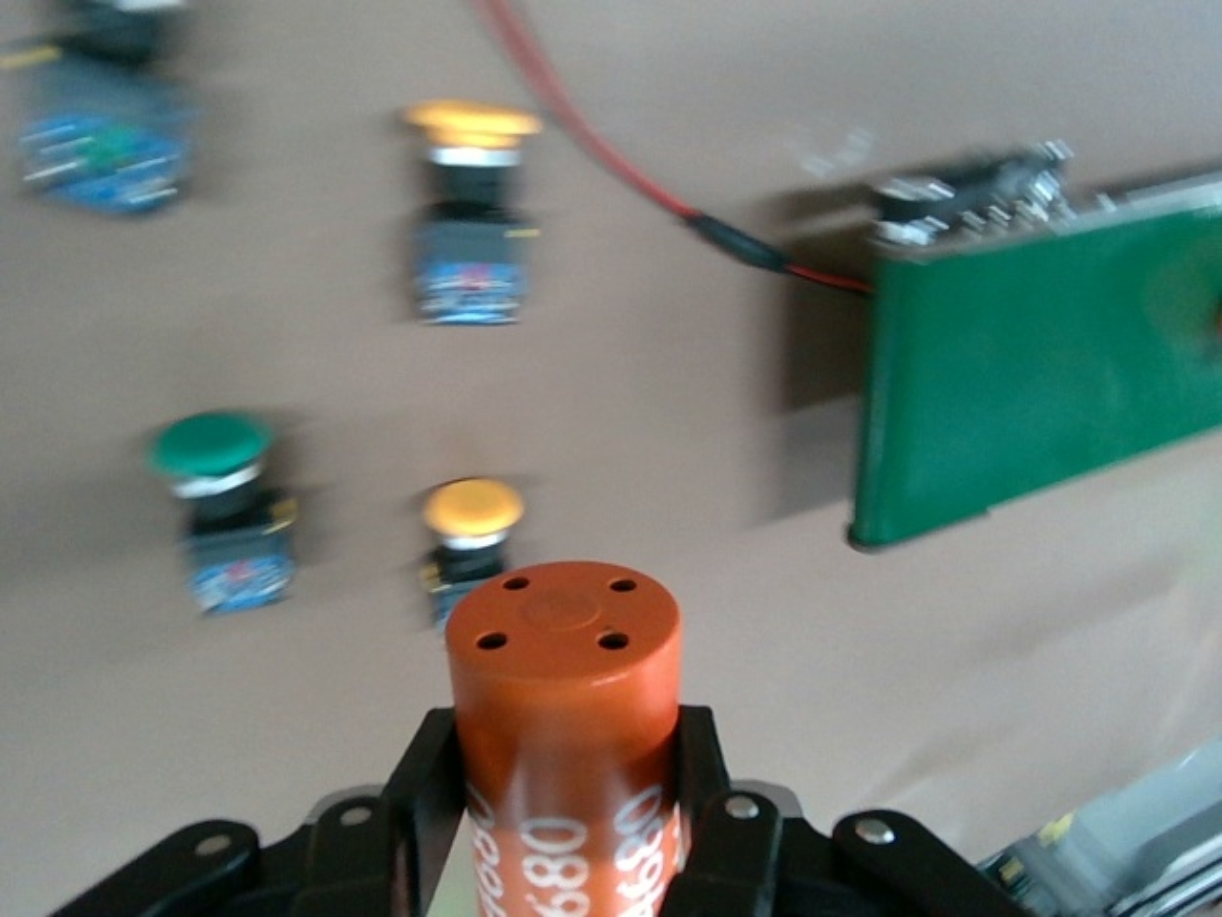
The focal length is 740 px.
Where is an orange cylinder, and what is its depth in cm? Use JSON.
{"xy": [562, 648], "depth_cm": 13.4}
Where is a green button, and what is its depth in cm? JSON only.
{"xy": [218, 444], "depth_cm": 27.9}
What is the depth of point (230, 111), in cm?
25.3
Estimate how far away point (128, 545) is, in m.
0.31
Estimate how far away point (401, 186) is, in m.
0.28
